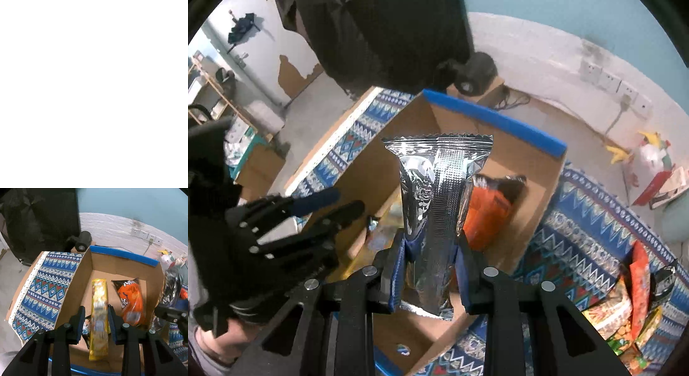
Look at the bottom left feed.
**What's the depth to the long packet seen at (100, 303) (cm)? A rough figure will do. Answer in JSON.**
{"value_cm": 22}

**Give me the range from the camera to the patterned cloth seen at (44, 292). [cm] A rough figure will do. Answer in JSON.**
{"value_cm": 30}

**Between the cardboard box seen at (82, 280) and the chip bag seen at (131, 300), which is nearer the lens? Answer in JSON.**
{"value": "chip bag"}

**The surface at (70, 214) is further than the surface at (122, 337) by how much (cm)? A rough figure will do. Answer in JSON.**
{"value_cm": 48}

